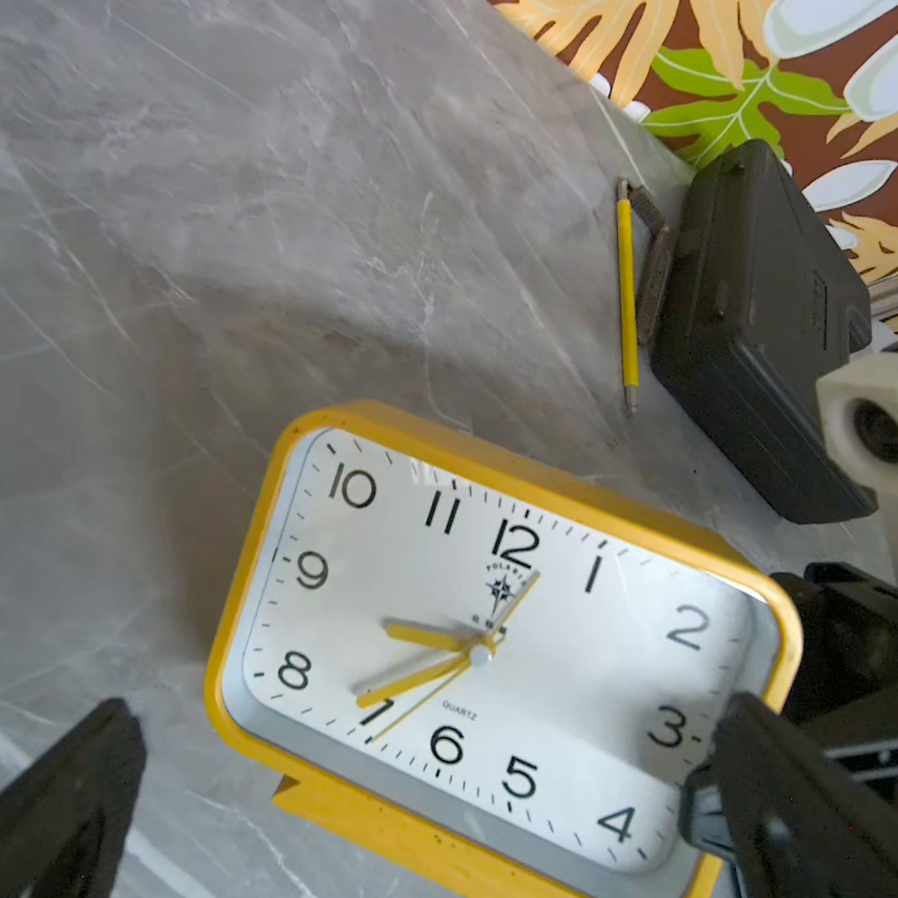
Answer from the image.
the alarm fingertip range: 69 millimeters.
